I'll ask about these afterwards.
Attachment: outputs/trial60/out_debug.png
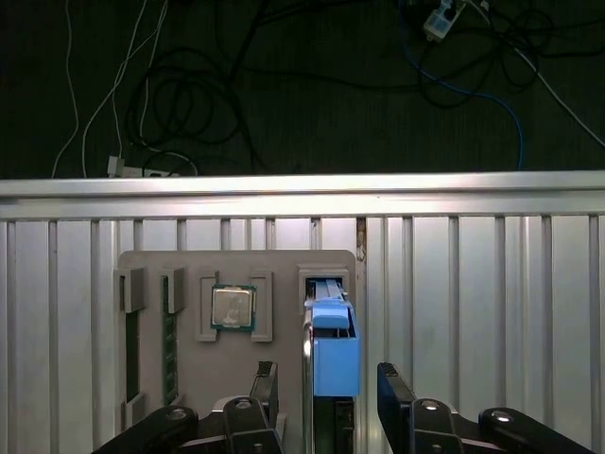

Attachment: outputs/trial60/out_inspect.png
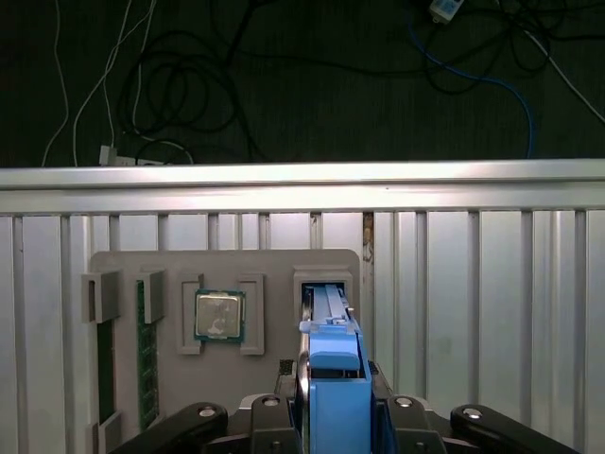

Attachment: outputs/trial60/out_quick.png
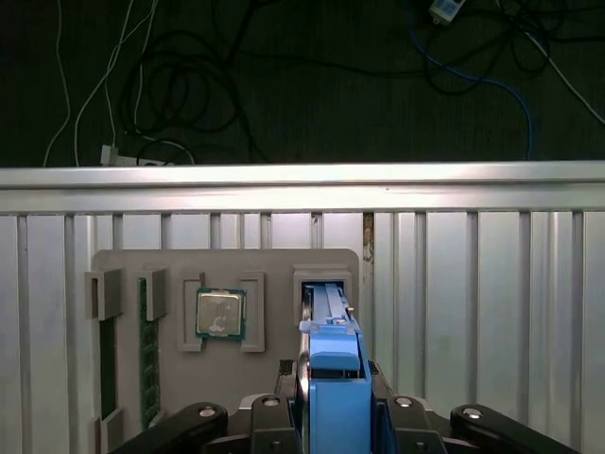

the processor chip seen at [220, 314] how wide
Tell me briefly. 1.4 inches, roughly.
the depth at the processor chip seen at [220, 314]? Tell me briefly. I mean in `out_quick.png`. Maybe 10.8 inches.
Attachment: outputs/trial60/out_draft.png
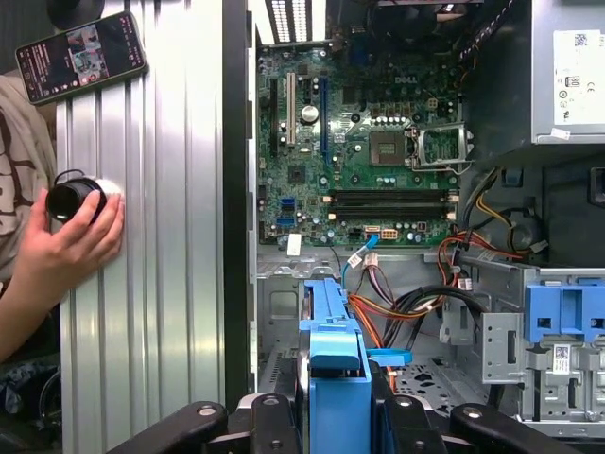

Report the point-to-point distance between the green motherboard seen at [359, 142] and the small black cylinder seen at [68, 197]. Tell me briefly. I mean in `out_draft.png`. About 14.0 inches apart.
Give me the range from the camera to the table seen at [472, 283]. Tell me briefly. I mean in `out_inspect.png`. Depth: 11.2 inches.
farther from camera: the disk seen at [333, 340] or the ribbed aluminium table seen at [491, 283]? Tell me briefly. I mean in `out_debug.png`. The ribbed aluminium table lies farther out.
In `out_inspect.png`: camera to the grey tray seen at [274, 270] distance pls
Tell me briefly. 11.0 inches, roughly.
